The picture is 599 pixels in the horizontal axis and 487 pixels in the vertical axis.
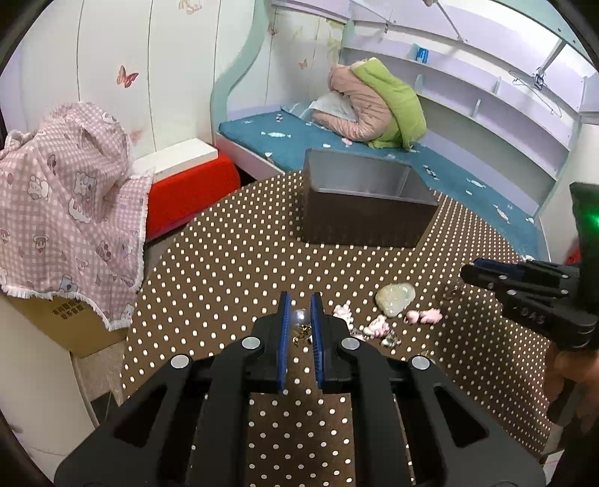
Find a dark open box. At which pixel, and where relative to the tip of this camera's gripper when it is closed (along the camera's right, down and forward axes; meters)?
(365,198), offset (0.061, -0.074, 0.074)

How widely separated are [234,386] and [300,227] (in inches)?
8.49

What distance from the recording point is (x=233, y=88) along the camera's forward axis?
3.820 ft

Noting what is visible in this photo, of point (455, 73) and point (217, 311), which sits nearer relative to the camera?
point (217, 311)

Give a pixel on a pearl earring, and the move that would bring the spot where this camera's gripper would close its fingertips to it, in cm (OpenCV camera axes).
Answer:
(301, 318), offset (0.1, 0.8, -0.9)

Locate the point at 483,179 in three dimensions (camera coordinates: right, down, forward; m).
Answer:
(1.316, -0.441, 1.210)

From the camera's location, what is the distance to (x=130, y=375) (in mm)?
121

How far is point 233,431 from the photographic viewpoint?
0.132ft

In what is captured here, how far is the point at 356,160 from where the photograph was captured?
271 millimetres

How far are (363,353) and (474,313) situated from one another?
0.218m

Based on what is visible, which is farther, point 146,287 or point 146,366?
point 146,287

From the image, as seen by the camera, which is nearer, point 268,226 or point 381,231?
point 381,231

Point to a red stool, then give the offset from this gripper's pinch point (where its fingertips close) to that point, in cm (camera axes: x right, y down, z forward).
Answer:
[191, 190], offset (-55.0, -29.1, 92.8)

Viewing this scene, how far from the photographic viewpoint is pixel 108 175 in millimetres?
622

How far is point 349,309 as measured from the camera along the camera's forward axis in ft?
0.621

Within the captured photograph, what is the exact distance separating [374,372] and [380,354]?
0.033 feet

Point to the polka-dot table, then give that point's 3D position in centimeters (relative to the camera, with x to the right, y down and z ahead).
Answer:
[232, 262], at (-6.6, 2.1, 21.9)

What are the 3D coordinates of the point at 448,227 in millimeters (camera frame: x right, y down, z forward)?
(229, -21, 300)

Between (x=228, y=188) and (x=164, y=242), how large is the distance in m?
0.467

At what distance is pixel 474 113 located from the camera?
0.987 metres

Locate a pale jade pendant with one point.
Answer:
[394, 297]

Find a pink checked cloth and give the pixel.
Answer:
(63, 209)

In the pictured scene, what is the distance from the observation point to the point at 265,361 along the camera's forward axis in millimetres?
73
